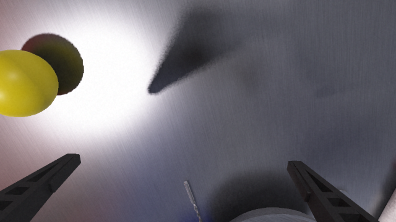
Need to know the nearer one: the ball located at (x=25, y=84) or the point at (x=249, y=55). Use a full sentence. The ball located at (x=25, y=84) and the point at (x=249, y=55) differ in depth, and the closer of them is the ball located at (x=25, y=84).
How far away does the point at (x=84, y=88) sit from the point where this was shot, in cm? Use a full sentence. The distance from the camera to the point at (x=84, y=88) is 17.1 cm.
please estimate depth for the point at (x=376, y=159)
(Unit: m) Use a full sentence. The camera is separated from the point at (x=376, y=159) by 0.191 m.
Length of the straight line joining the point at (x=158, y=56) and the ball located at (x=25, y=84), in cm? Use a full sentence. As the crow flies, the point at (x=158, y=56) to the ball located at (x=25, y=84) is 8.0 cm.
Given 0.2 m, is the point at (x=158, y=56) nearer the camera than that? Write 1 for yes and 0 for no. 1
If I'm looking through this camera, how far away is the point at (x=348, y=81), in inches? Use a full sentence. The estimated depth of the point at (x=348, y=81) from the camera is 6.5 in.
